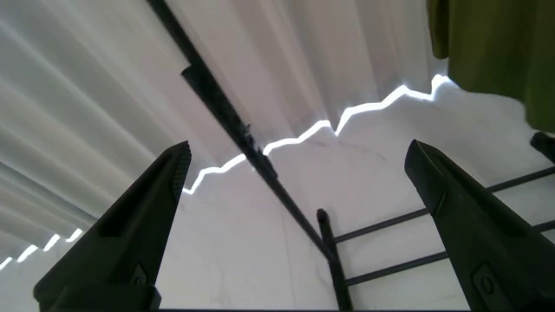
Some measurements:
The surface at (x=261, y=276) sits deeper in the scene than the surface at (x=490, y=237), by 81.2 cm.
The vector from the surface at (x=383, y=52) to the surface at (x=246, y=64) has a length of 53.5 cm.
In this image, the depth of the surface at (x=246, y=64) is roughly 108.2 cm.
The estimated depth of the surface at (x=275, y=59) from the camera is 108.1 cm.
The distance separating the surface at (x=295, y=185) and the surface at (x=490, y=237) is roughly 102.3 cm.
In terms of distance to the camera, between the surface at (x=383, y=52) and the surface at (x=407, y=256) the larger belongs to the surface at (x=383, y=52).
